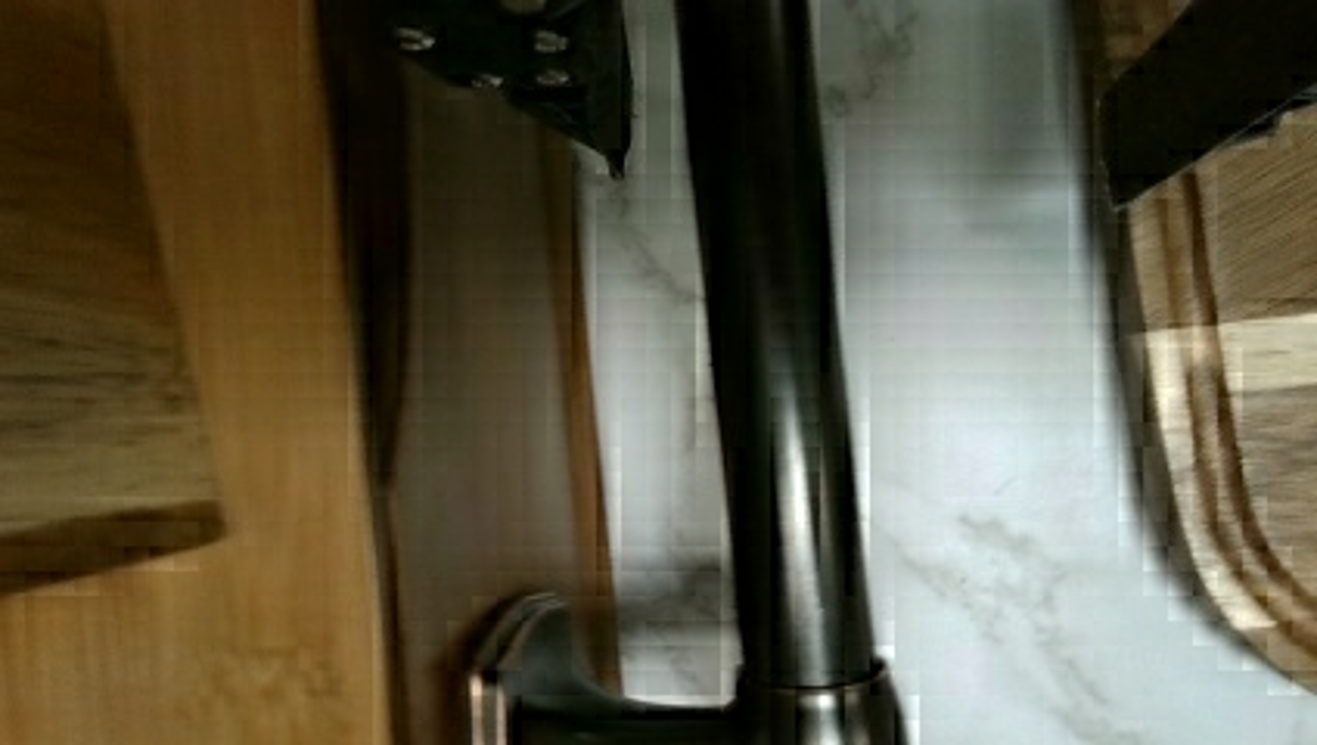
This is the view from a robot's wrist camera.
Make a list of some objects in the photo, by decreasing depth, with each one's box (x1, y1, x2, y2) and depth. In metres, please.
- wooden cutting board: [1090, 0, 1317, 689], 0.202 m
- black metal faucet: [469, 0, 904, 745], 0.145 m
- wooden board: [0, 0, 388, 745], 0.110 m
- wooden board: [0, 0, 221, 593], 0.094 m

